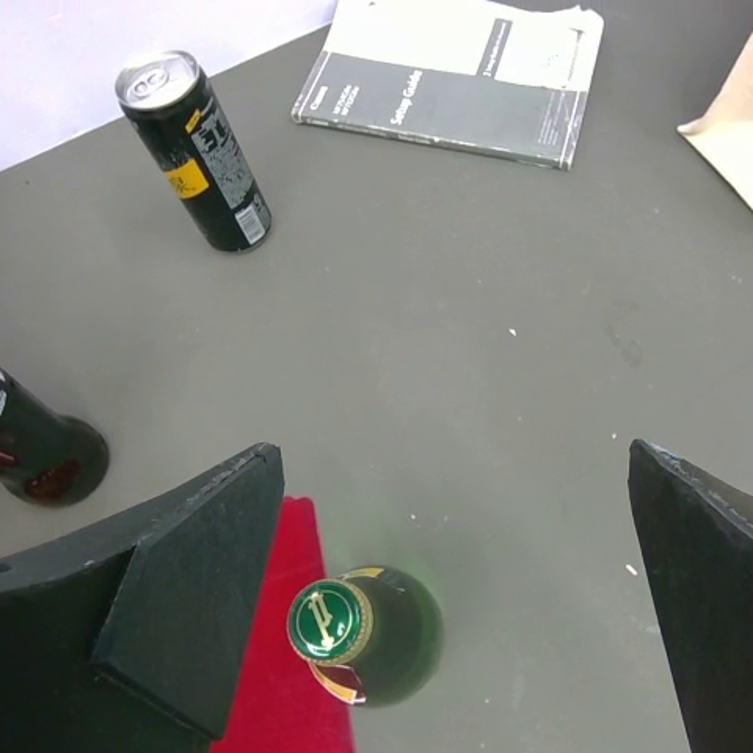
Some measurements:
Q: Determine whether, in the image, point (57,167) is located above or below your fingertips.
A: Above.
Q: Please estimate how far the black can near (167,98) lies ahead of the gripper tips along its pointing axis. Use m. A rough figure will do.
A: 0.29 metres.
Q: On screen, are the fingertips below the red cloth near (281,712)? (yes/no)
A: No.
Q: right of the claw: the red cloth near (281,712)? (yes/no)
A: No.
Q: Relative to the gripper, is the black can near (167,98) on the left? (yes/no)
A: Yes.
